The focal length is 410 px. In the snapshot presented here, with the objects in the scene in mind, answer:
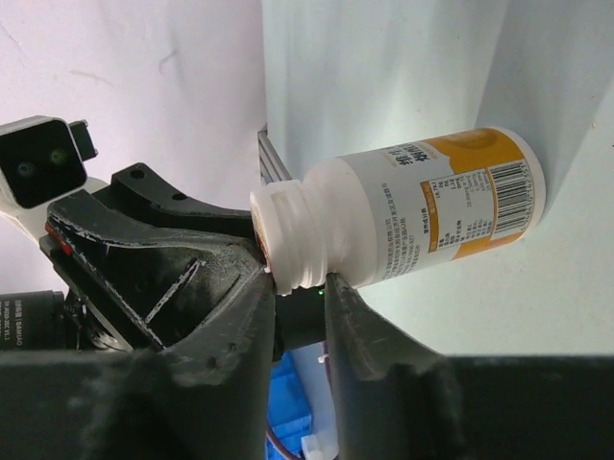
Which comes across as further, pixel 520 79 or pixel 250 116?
pixel 250 116

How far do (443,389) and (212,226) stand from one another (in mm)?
177

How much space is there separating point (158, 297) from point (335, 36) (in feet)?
0.74

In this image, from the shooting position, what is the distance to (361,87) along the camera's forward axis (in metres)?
0.28

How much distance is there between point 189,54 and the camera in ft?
1.70

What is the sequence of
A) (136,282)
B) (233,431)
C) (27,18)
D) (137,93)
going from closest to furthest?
(233,431) < (136,282) < (27,18) < (137,93)

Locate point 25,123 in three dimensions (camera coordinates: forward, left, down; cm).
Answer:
(21.9, 15.2, -5.8)

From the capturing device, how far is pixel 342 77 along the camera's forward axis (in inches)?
12.12

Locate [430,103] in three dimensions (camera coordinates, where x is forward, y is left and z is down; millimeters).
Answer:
(213, -64, -65)

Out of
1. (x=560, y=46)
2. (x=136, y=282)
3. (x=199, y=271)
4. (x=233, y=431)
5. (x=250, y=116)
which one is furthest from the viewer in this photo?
(x=250, y=116)

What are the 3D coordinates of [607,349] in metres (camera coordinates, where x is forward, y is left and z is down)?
(0.145, -0.106, 0.042)

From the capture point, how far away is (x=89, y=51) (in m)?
0.48

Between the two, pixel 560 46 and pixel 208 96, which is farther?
pixel 208 96

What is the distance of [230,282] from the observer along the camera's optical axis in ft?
0.54

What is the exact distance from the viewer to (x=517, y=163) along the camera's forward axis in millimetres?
153

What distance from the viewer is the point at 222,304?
0.556ft

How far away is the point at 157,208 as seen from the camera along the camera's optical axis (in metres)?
0.22

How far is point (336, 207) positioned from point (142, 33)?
1.507ft

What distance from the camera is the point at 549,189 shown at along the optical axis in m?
0.15

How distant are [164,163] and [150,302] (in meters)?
0.45

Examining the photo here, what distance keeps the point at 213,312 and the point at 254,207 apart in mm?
54

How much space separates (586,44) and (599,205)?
0.05 metres

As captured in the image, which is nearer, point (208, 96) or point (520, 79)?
point (520, 79)
